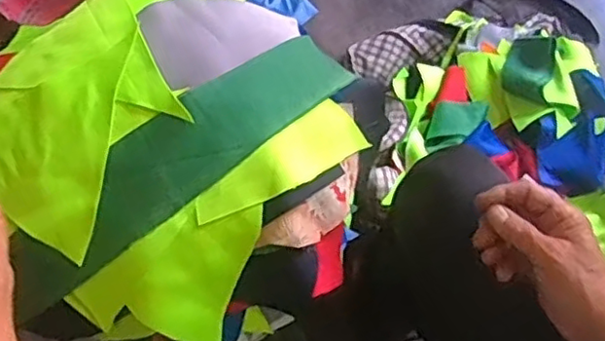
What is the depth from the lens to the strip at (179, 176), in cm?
52.3
